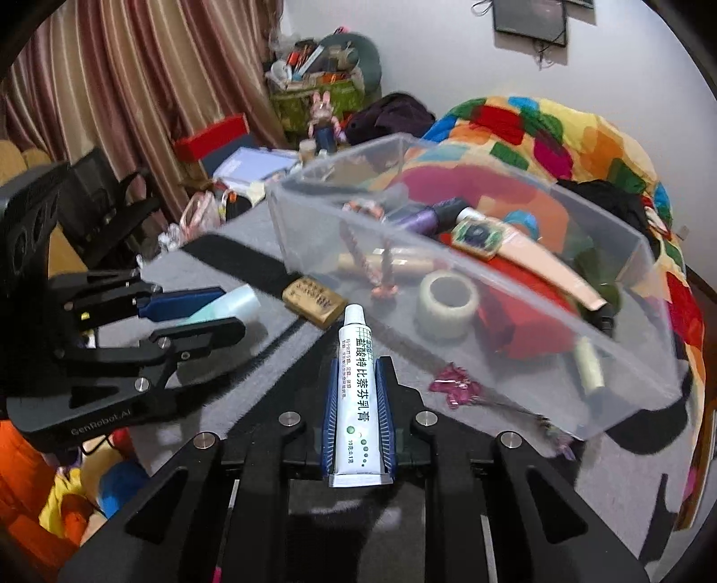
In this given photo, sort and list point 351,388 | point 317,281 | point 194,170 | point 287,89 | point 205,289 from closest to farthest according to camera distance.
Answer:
point 351,388 < point 205,289 < point 317,281 < point 194,170 < point 287,89

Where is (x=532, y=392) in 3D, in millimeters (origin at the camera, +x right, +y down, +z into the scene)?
(94, 50, 117)

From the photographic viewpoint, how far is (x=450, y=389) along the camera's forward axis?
140 millimetres

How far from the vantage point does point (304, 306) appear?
0.588 feet

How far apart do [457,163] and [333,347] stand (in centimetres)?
19.5

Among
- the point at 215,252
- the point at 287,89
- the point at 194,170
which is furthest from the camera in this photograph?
the point at 287,89

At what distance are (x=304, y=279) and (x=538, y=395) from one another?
0.167 meters

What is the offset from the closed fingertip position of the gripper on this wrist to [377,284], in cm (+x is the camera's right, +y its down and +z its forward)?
(1.3, -4.4, 2.6)

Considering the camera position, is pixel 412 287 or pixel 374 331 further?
pixel 374 331

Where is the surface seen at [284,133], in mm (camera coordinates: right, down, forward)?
(-475, -1155, 1662)

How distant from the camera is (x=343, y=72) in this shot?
52.51 inches

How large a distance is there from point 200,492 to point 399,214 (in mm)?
276

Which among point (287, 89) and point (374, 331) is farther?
point (287, 89)

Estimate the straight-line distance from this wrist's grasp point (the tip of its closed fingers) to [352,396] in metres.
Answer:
0.031

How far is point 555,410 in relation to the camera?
0.361 ft

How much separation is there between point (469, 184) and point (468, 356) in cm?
16.9

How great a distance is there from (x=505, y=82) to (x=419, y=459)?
1.763m

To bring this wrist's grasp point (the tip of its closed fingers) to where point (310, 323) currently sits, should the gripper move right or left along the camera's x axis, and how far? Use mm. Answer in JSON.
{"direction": "left", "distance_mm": 28}

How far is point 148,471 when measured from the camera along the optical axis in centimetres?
10.8

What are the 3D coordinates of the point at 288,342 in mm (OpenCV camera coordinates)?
(-41, 28, 173)

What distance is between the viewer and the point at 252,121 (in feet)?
4.785

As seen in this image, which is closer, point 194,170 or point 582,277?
point 582,277

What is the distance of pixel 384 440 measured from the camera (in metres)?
0.080

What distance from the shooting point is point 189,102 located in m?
1.130

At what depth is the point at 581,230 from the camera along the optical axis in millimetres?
168

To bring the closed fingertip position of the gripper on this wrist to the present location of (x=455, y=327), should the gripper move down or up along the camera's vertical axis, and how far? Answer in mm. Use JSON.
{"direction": "up", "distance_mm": 22}

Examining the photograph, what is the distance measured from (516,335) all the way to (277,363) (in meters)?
0.132
